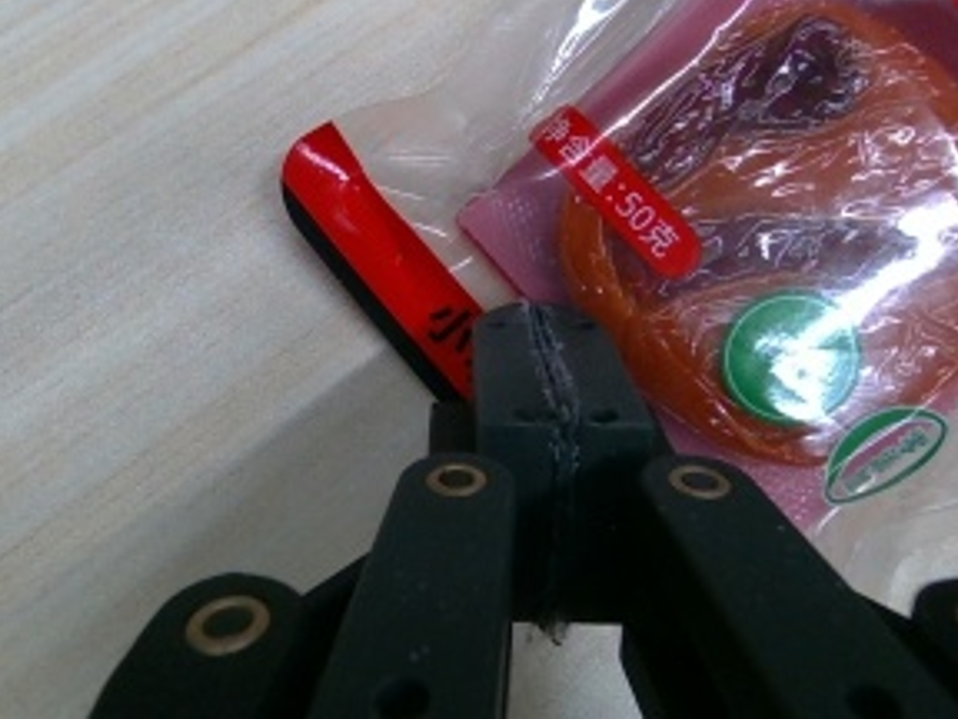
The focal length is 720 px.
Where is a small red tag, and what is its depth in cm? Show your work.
Pixel: (613, 191)
Opposite edges: (547, 121), (693, 267)
Apparent span = √((693 - 547)² + (267 - 121)²) = 206 px
Real span ≈ 2.7 cm
Distance from the camera = focal length × real span / apparent span = 720 × 2.7 / 206 = 9.4 cm
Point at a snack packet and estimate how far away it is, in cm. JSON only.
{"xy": [829, 234], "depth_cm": 8.9}
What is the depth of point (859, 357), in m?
0.089
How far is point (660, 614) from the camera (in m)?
0.067
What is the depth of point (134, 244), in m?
0.117
